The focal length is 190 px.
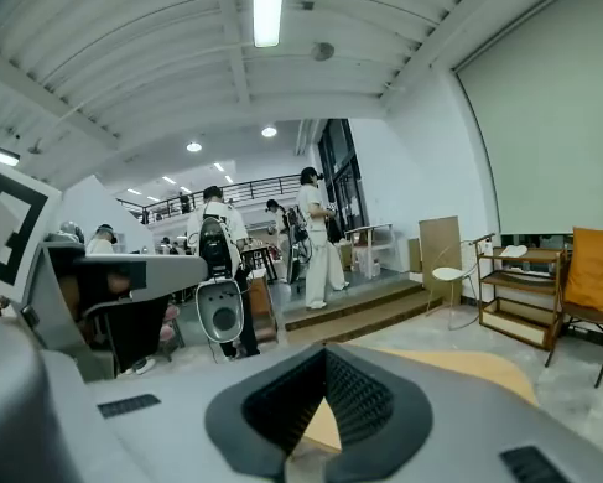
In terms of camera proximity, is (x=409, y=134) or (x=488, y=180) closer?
(x=488, y=180)

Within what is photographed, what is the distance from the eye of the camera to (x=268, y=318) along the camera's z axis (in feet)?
6.579

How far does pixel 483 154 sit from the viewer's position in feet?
4.123

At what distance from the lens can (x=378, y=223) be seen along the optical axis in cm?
331.8

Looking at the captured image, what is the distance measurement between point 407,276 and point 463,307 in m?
0.954

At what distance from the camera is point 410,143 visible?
6.833ft

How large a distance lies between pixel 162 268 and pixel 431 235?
2.553 metres

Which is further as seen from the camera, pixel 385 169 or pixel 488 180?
pixel 385 169

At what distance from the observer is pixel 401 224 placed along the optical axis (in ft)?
8.642

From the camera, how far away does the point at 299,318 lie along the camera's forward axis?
198.7 cm

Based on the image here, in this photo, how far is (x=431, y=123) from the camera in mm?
1656

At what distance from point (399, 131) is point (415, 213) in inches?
47.84

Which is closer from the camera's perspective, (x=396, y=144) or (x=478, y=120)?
(x=478, y=120)

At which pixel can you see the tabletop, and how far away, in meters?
(469, 368), 0.445 meters

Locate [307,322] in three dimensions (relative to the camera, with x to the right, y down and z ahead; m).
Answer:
(0.057, 0.901, 1.966)

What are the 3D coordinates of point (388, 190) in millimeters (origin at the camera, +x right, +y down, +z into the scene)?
(1417, -866, 2827)

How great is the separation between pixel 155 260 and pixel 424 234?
8.686 ft

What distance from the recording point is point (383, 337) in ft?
5.105
